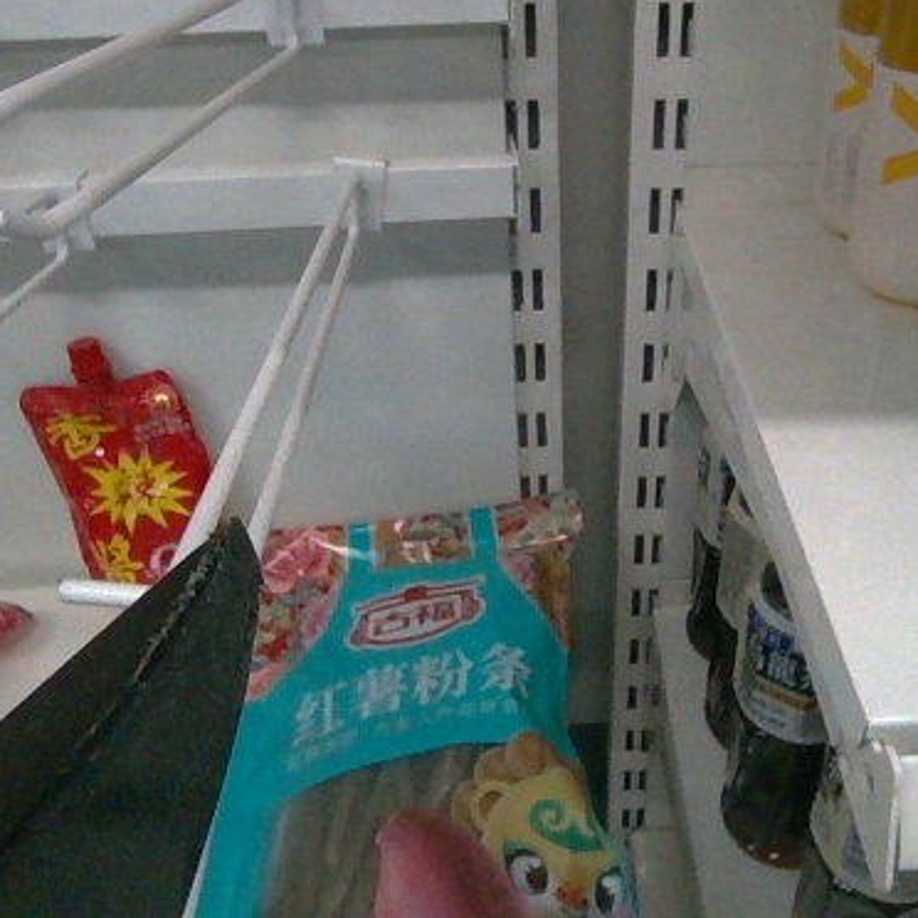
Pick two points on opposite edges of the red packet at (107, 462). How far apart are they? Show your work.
True size ≈ 8.2 cm
Edge pixels: (60, 482), (194, 427)
Size in pixels = √((194 − 60)² + (482 − 427)²) = 145 px
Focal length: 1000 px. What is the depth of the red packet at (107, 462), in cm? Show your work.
Distance from the camera = focal length × true size ÷ size in pixels = 1000 × 8.2 ÷ 145 = 56.6 cm
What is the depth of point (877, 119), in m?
0.409
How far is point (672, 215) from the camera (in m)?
0.548
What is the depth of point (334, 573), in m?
0.601
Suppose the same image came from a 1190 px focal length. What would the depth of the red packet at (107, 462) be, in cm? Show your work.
Distance from the camera = focal length × true size ÷ size in pixels = 1190 × 8.2 ÷ 145 = 67.3 cm
